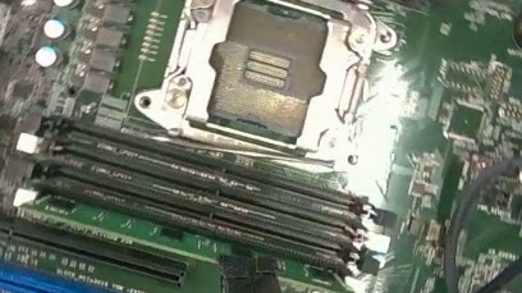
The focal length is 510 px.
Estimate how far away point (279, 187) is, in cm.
21.9
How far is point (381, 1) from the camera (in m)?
0.223
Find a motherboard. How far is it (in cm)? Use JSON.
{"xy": [209, 53], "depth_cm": 21.3}
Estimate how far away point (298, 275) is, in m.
0.201
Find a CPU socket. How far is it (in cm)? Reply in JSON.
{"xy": [269, 59], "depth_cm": 21.9}
